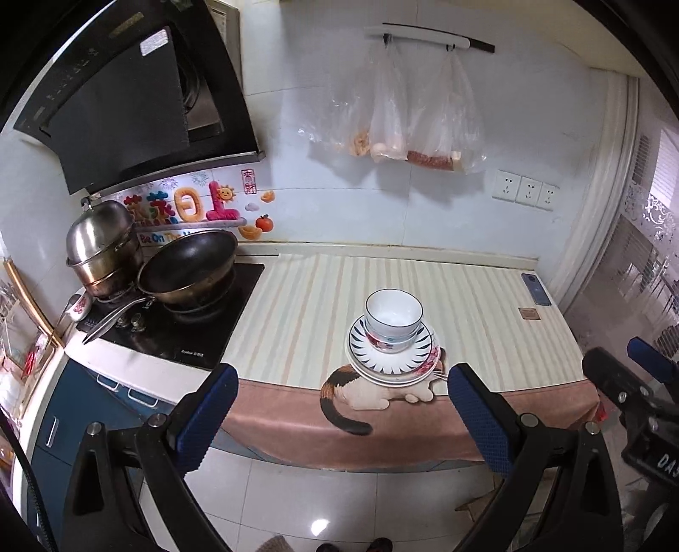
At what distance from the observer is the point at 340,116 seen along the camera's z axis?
20.91 inches

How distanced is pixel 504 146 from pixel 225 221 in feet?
3.103

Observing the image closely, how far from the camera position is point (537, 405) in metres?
0.432

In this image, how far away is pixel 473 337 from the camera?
589mm

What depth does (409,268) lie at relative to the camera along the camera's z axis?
2.569 feet

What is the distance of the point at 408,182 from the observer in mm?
712

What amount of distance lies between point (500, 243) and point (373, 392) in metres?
0.724

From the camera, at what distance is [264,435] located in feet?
1.478

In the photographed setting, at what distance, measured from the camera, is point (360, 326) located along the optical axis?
583mm

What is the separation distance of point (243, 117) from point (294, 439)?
2.335ft

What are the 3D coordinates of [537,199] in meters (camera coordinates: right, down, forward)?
(0.666, -0.293, 0.670)

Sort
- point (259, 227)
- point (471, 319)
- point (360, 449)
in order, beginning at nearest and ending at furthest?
point (360, 449) < point (471, 319) < point (259, 227)

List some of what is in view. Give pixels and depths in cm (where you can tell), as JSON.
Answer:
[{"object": "range hood", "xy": [127, 106]}, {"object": "bowl", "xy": [393, 316], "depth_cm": 58.5}, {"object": "floor", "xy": [339, 500], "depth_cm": 92.4}, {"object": "cooktop", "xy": [183, 331], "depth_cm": 63.3}, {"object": "striped counter mat", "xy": [382, 271], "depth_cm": 77.5}]

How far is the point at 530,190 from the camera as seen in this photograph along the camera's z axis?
25.68 inches

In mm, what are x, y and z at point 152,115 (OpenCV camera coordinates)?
(-408, -368, 359)

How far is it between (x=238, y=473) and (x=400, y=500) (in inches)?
31.78

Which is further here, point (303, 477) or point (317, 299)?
point (303, 477)

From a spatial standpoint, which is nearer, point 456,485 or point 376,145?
point 376,145
